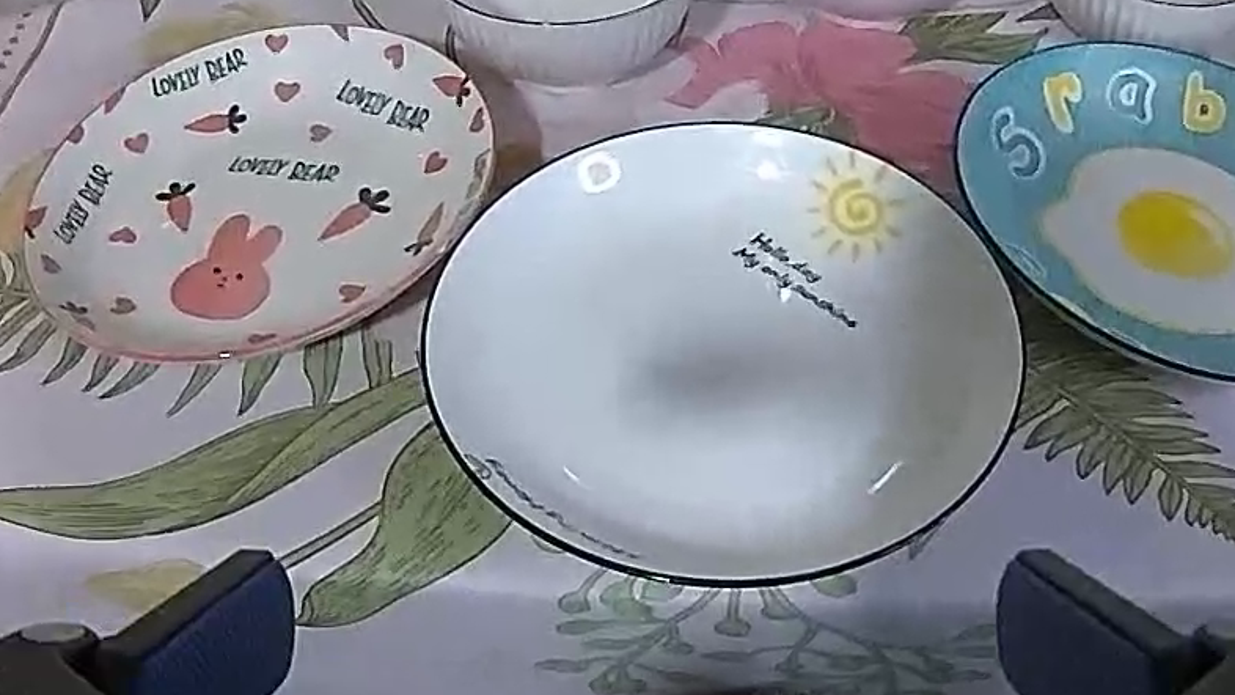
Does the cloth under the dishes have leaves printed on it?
Yes, the cloth has green leaves printed on it.
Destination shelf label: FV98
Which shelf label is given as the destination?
The destination shelf label is FV98.
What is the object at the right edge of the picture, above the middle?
It is a blue plate with a fried egg design.
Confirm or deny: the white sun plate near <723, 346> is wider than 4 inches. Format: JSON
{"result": true}
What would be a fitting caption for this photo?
Three decorated plates rest on a floral tablecloth in front of a gripper.
